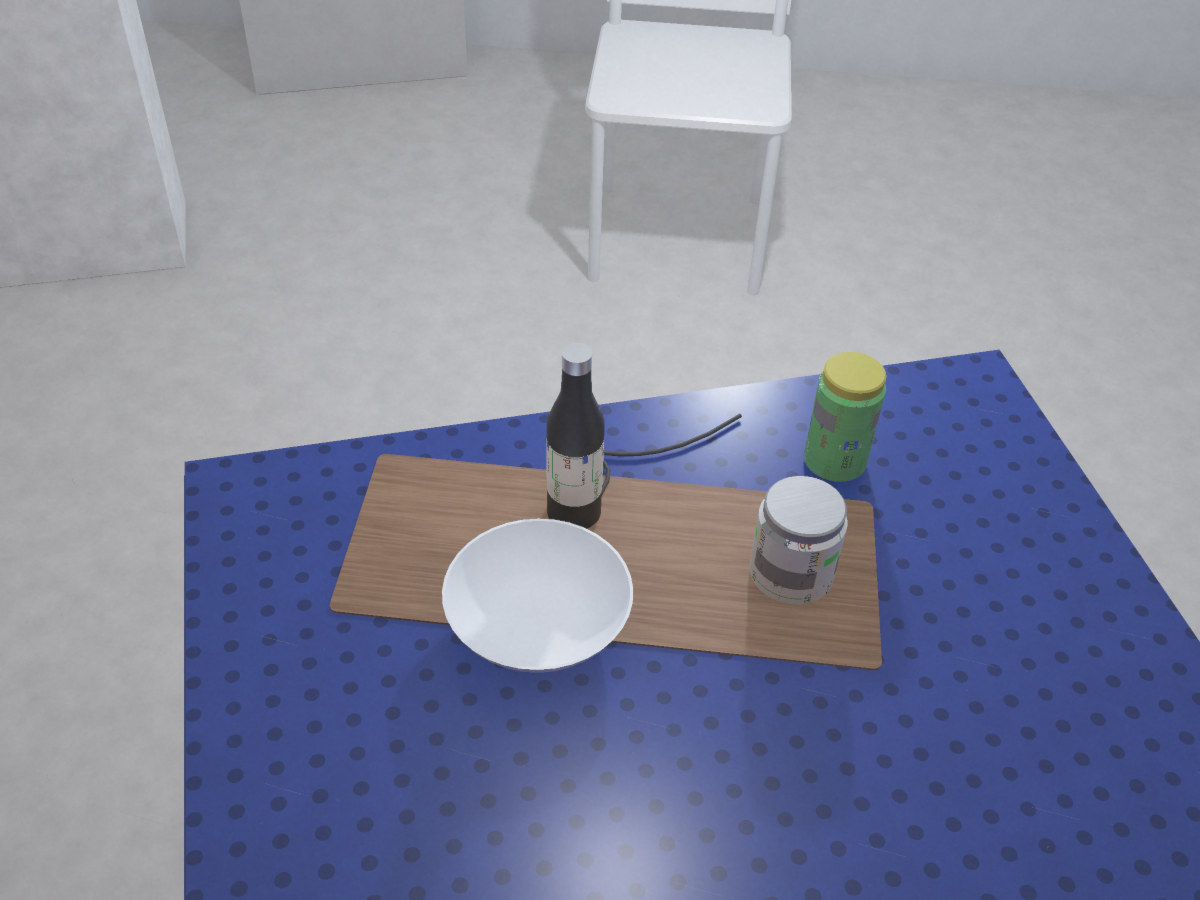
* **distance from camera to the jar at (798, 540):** 1.24 m
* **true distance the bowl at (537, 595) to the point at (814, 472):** 0.36 m
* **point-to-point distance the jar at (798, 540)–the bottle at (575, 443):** 0.24 m
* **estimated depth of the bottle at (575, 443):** 1.28 m
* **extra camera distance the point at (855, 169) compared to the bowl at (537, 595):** 2.06 m
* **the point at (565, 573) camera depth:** 1.32 m
